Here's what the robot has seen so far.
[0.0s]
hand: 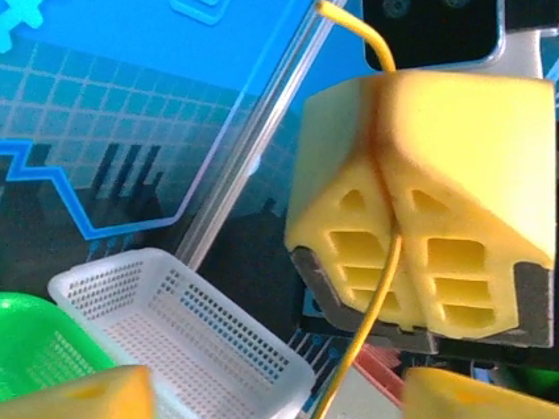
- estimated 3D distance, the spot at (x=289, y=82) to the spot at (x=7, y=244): 19.8 in
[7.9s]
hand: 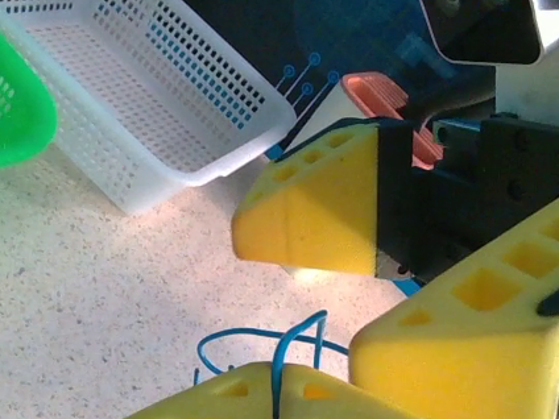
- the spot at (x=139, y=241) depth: 19.3 in
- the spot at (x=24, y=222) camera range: 16.9 in
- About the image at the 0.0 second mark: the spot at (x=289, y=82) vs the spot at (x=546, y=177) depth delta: 30.8 in
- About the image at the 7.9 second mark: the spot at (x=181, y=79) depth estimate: 25.6 in
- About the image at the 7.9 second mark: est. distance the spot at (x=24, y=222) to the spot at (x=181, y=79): 11.7 in
